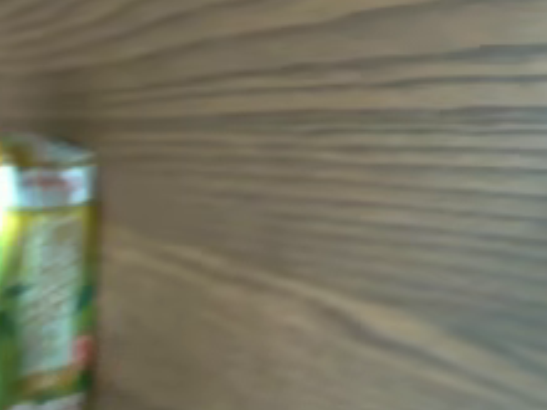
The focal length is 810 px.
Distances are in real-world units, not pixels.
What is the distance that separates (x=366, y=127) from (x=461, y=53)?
0.046m

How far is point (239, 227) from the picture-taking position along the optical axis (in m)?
0.339

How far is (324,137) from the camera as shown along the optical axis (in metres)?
0.313

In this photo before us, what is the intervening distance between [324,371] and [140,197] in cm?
11.6

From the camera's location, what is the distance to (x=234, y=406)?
34.6 centimetres

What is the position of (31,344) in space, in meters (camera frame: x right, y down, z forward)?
(-0.103, 0.060, 0.359)

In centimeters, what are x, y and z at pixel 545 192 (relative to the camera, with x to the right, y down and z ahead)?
(9.3, -0.4, 26.7)

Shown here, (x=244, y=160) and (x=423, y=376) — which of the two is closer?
(x=423, y=376)

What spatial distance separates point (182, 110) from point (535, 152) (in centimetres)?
15.5

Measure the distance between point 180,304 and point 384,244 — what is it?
10.4 centimetres

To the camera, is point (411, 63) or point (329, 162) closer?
point (411, 63)

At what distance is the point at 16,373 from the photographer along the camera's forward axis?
1.164 feet

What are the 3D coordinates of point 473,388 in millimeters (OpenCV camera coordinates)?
(73, 67, 286)

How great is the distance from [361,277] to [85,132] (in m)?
0.155

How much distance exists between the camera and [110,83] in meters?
0.375

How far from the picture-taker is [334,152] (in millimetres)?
312

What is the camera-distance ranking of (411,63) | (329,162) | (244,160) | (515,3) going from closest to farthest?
(515,3) → (411,63) → (329,162) → (244,160)

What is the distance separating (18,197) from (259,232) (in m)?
0.099

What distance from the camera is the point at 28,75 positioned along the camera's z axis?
0.403 metres

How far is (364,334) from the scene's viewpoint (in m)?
0.309

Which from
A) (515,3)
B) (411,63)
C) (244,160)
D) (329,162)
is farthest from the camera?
(244,160)

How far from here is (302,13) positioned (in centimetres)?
31.6

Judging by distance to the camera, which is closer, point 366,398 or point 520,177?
point 520,177
